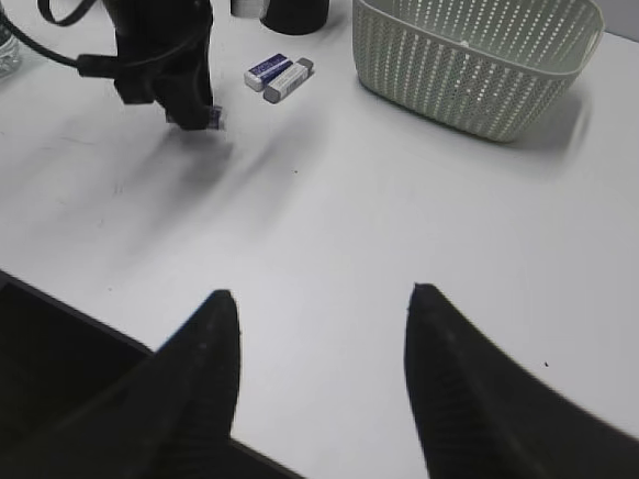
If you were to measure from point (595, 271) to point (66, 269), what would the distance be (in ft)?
1.226

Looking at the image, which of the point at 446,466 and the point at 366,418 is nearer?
the point at 446,466

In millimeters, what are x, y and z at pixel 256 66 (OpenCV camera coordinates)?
(-58, -160, 494)

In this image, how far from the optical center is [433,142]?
466 mm

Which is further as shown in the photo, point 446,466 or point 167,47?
point 167,47

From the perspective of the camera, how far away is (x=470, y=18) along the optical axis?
1.715ft

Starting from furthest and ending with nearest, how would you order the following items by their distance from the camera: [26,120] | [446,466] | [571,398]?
[26,120] → [571,398] → [446,466]

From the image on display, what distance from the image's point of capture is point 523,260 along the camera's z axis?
39.7cm

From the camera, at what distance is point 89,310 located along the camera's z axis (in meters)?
0.353

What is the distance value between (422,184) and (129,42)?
0.239m

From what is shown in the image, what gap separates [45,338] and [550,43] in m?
1.006

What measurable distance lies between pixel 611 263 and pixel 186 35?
339 mm

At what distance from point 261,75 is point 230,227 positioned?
16.7 centimetres

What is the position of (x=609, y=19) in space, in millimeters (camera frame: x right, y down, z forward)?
(320, -242, 581)

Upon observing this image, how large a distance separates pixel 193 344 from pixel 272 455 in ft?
0.782

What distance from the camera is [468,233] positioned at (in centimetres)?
40.9

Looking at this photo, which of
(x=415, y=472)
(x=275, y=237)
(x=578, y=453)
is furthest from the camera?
(x=275, y=237)

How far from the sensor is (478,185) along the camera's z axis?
440 mm

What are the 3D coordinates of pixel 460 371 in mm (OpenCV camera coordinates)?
(22, 21, 85)

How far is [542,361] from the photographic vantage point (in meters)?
0.351

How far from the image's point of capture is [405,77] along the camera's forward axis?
0.456 metres

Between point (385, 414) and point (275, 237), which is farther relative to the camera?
point (275, 237)

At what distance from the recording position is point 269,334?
0.350 m
